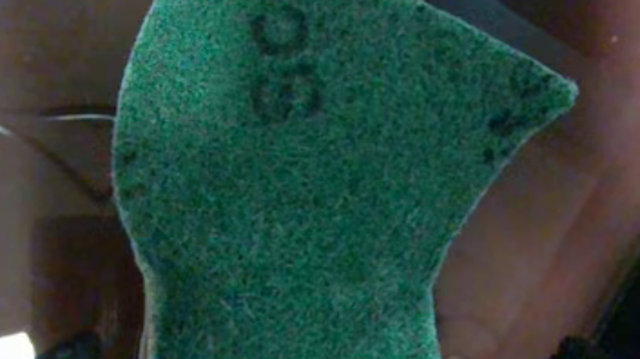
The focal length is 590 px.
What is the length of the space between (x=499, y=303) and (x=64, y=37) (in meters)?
0.109

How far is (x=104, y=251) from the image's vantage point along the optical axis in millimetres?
117

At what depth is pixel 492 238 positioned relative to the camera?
0.443ft

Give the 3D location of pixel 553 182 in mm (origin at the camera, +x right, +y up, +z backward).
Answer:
(55, -1, -137)

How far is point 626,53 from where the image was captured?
0.448 feet

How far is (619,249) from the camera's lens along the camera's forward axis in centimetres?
14.2

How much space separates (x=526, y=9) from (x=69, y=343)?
0.368 feet

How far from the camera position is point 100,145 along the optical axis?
0.115m

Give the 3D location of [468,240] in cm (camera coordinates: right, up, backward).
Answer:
(3.4, -1.4, -13.3)

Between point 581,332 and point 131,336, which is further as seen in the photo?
point 581,332

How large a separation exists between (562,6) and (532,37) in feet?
0.034

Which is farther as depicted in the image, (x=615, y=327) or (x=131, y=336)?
(x=615, y=327)

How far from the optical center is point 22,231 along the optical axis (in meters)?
0.114

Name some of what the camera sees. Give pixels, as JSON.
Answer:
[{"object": "teal sponge", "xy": [309, 231]}]

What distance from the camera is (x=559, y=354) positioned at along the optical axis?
0.093 meters

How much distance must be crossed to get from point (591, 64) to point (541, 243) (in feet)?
0.143

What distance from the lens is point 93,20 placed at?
0.112 metres
